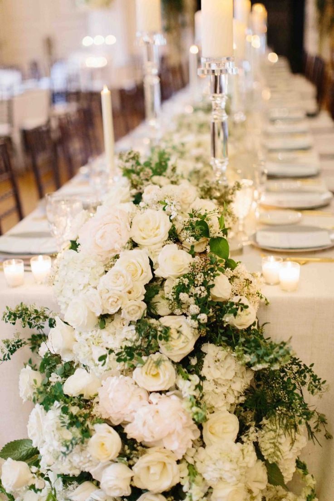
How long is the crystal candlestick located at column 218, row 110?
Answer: 0.34 m.
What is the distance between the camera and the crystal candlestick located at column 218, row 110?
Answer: 2.46 m.
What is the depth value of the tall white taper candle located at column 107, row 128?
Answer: 2.73 m.
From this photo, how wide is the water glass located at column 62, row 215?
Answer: 0.08 m.
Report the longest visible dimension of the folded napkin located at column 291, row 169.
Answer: 0.20 m.
